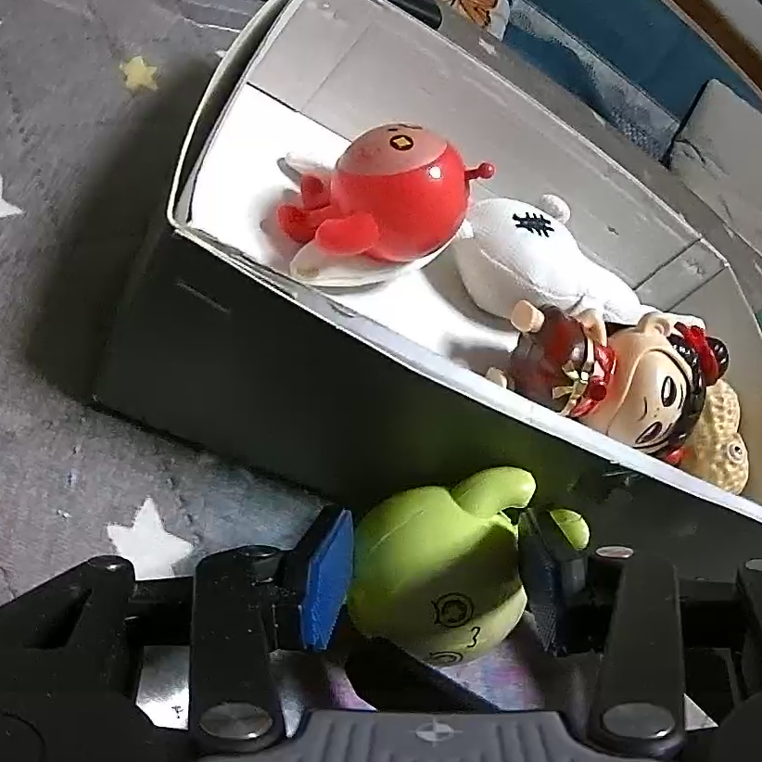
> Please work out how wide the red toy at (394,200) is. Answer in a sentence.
Edge to edge, the red toy at (394,200) spans 4.7 cm.
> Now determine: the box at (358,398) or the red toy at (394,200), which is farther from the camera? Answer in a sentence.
Between the box at (358,398) and the red toy at (394,200), the more distant from the lens is the red toy.
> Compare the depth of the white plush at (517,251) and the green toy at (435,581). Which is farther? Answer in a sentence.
Comparing the green toy at (435,581) and the white plush at (517,251), the more distant object is the white plush.
